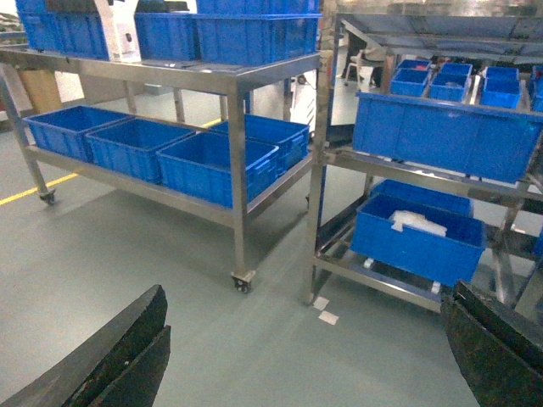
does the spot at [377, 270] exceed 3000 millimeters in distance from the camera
no

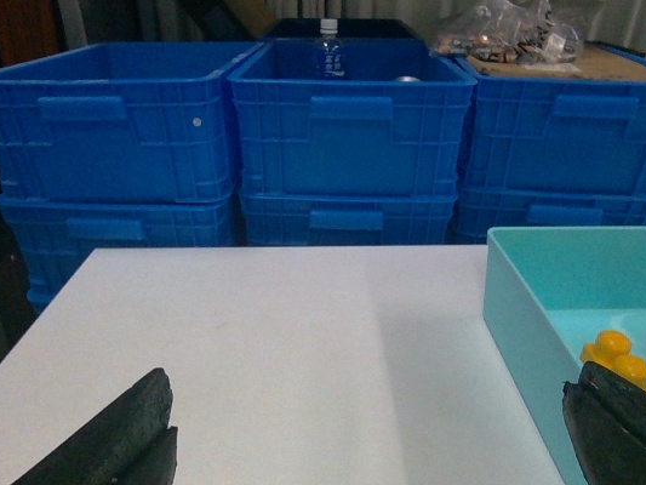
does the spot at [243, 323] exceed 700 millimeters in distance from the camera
no

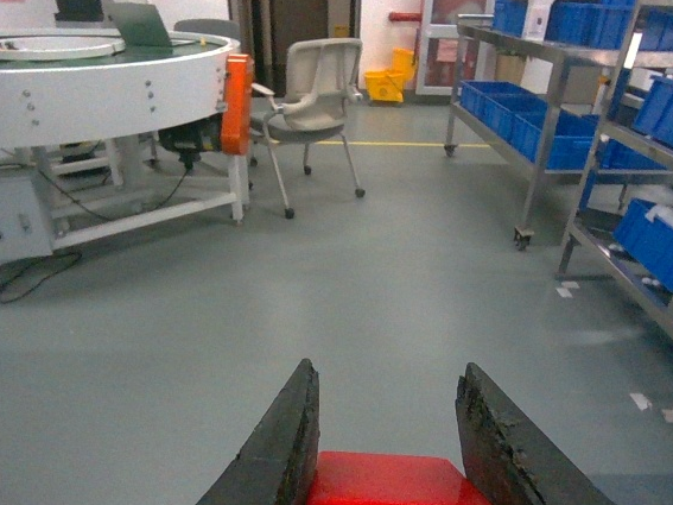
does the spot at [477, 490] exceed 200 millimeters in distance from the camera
no

